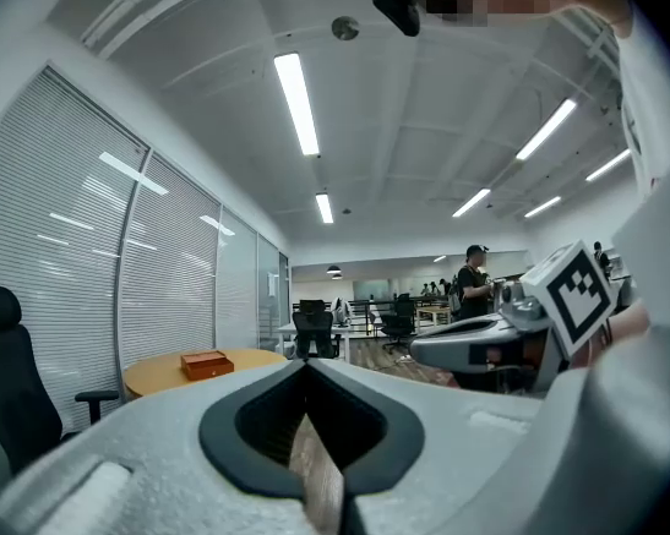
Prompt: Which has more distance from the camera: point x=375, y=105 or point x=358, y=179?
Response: Point x=358, y=179

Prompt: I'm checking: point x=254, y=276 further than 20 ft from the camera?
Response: No

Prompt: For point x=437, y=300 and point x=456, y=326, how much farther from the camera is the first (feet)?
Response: 18.7 ft

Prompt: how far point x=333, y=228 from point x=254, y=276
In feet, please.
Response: 10.4 ft

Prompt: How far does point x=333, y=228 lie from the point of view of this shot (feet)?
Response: 17.9 ft

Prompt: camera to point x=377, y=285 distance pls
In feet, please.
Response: 20.4 ft

